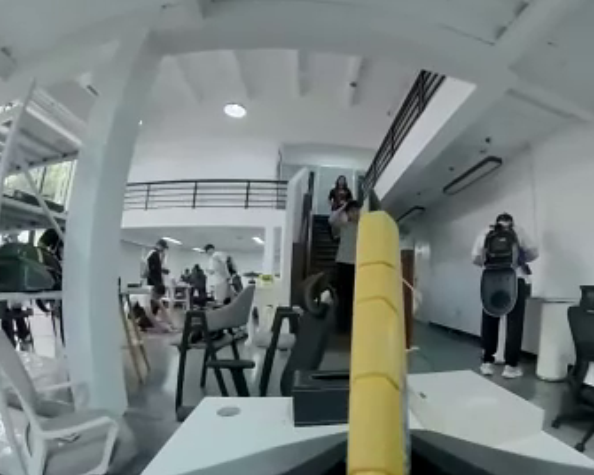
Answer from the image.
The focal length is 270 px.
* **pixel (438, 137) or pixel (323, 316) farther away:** pixel (438, 137)
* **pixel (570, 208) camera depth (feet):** 5.8
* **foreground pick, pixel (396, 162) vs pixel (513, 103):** pixel (513, 103)
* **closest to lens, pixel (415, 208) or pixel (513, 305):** pixel (513, 305)
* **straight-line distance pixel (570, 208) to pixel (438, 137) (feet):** 5.0
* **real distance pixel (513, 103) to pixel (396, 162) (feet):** 6.2
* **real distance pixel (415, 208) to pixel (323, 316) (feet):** 15.0
